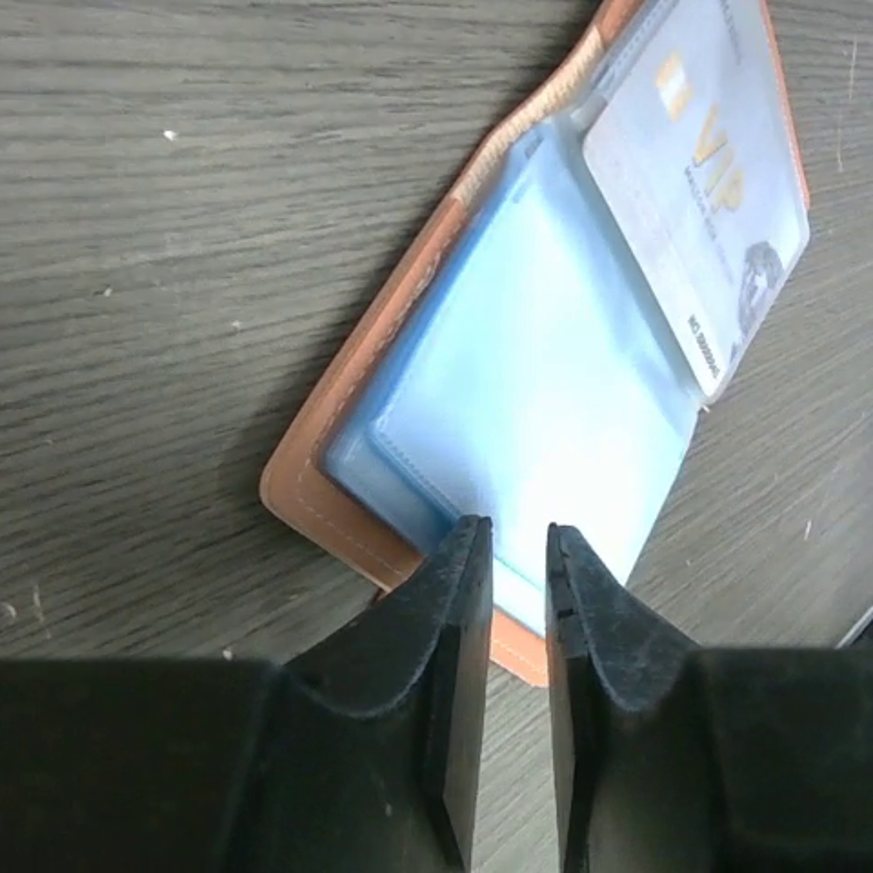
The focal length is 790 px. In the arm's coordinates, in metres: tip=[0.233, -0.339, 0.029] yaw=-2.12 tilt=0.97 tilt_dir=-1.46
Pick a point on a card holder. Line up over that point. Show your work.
Card holder: pixel (359, 446)
Spot straight below the gripper: (499, 530)
Error right in the image ≈ -0.030 m
Error up in the image ≈ 0.025 m
Image right, in the arm's axes = (cos(yaw), sin(yaw)) = (cos(-2.12), sin(-2.12)) = (-0.522, -0.853)
Image up, in the arm's axes = (-sin(yaw), cos(yaw)) = (0.853, -0.522)
Move = error right × image right + error up × image up = -0.030 × (-0.522, -0.853) + 0.025 × (0.853, -0.522) = (0.037, 0.013) m
Target = tip + move = (0.233, -0.339) + (0.037, 0.013) = (0.270, -0.326) m
Distance to move = √(0.037² + 0.013²) = 0.039 m
Already lined up (within 0.02 m)? 0.039 ≥ 0.02, so no
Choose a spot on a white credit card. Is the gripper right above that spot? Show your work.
White credit card: pixel (690, 144)
Spot straight below the gripper: (499, 530)
Error right in the image ≈ 0.050 m
Error up in the image ≈ 0.070 m
Image right, in the arm's axes = (cos(yaw), sin(yaw)) = (cos(-2.12), sin(-2.12)) = (-0.522, -0.853)
Image up, in the arm's axes = (-sin(yaw), cos(yaw)) = (0.853, -0.522)
Move = error right × image right + error up × image up = 0.050 × (-0.522, -0.853) + 0.070 × (0.853, -0.522) = (0.034, -0.079) m
Target = tip + move = (0.233, -0.339) + (0.034, -0.079) = (0.267, -0.418) m
Distance to move = √(0.034² + (-0.079)²) = 0.086 m
Lined up (within 0.02 m)? 0.086 ≥ 0.02, so no
